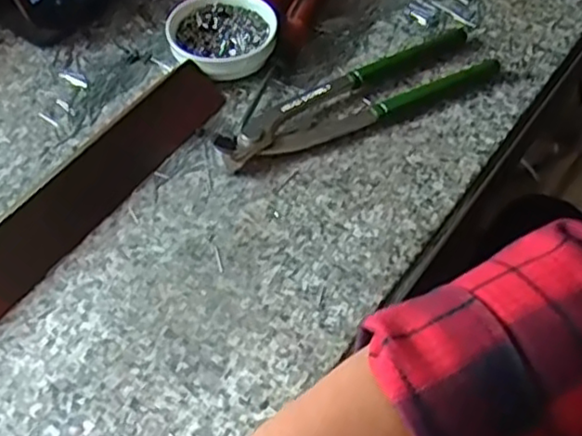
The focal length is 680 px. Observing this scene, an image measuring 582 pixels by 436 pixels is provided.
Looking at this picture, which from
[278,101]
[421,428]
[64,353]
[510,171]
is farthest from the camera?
[510,171]

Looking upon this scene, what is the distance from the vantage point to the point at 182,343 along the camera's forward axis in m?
0.345

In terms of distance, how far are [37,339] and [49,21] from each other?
0.239m

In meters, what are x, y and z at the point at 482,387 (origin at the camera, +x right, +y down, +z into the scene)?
(0.075, 0.066, 0.264)

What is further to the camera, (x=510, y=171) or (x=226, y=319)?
(x=510, y=171)

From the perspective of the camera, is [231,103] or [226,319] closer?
[226,319]

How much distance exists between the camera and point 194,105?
43.8 cm

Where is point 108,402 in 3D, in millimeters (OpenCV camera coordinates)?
(-85, 86, 329)

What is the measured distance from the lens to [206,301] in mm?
359

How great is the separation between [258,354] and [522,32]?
1.018 ft

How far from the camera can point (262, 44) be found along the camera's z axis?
1.480 feet

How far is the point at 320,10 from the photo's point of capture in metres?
0.492

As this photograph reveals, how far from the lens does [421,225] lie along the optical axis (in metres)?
0.382

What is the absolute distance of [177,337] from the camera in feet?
1.139

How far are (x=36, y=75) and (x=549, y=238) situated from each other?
1.155 ft

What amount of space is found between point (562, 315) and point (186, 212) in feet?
0.702

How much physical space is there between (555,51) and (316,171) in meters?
0.203

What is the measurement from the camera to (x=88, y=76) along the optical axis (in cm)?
46.6

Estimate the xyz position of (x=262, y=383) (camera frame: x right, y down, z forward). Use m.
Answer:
(-0.013, 0.079, 0.330)

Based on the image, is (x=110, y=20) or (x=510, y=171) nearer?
(x=110, y=20)

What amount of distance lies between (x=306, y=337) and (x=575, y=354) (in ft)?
0.423

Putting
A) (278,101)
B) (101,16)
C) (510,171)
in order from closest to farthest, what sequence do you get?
1. (278,101)
2. (101,16)
3. (510,171)

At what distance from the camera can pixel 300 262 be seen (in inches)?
14.59
